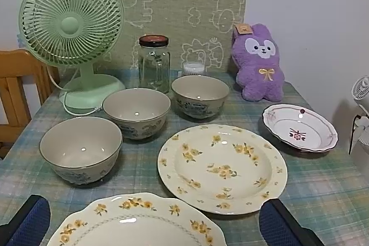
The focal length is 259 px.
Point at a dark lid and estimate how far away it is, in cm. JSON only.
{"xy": [154, 41], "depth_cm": 57.7}
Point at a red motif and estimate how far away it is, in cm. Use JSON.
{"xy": [300, 129], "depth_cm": 50.5}
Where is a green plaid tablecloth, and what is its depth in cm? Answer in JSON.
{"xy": [311, 200], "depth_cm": 34.6}
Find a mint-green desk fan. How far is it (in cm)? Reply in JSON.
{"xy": [72, 28], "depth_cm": 44.9}
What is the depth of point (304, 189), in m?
0.367
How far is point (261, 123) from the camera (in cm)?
53.7
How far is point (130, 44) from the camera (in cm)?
71.8
